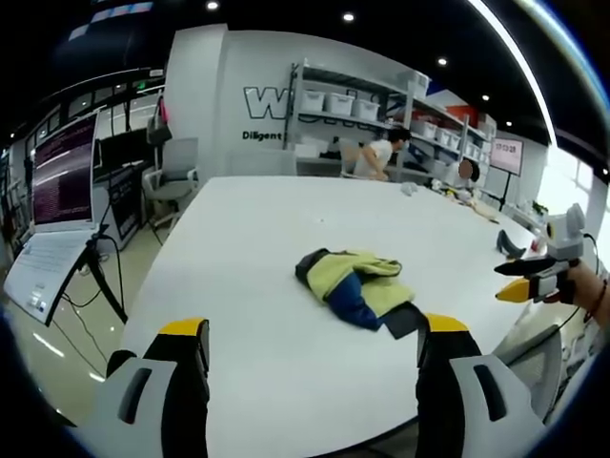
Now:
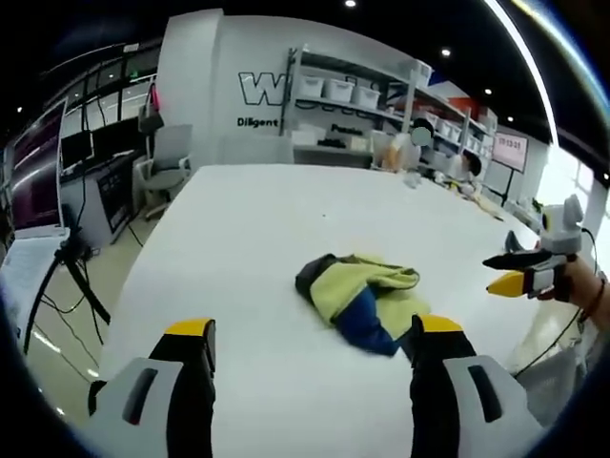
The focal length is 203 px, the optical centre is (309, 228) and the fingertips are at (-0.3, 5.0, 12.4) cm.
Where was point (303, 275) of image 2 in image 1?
[301, 264]
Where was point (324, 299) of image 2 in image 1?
[317, 282]
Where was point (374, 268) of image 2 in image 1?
[360, 258]
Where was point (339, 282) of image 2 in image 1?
[330, 269]
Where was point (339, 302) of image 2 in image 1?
[329, 284]
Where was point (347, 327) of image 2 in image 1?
[336, 305]
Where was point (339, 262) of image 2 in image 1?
[331, 254]
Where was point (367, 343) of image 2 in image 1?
[353, 319]
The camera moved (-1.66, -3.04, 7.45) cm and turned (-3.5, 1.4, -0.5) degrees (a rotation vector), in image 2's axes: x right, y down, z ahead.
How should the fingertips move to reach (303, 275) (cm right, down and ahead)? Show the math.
Match in image 1: (301, 264)
Lens distortion: small
With the camera's turn undone = (301, 264) rotated by (3.5, -1.4, 0.5) degrees = (296, 251)
Disparity in y = 251 - 275 = -24 px
Pixels from centre = 251 - 228 = 23 px
Depth = (focal length · move down - pixels from centre · move ahead) / disparity = (203 · (-3.04) - 23 · 7.45) / (-24) = (-617.12 - 171.35) / (-24) = -788.47 / (-24) = 32.9 cm
Right of the camera ≈ -1.1 cm
Down from the camera ≈ 7.7 cm
From the fingertips = (right, down, depth) - fingertips = (-1.1, 7.7, 32.9) - (-0.3, 5.0, 12.4) = (-0.8, 2.7, 20.5) cm
Between the fingers? no
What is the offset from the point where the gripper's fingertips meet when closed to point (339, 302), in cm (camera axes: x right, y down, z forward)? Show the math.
Match in image 1: (329, 284)
Lens distortion: too large to triangulate
Depth ≈ 27.5 cm
Right of the camera ≈ 4.3 cm
Down from the camera ≈ 10.7 cm
From the fingertips = (right, down, depth) - fingertips = (4.3, 10.7, 27.5) - (-0.3, 5.0, 12.4) = (4.6, 5.7, 15.1) cm
Between the fingers? no
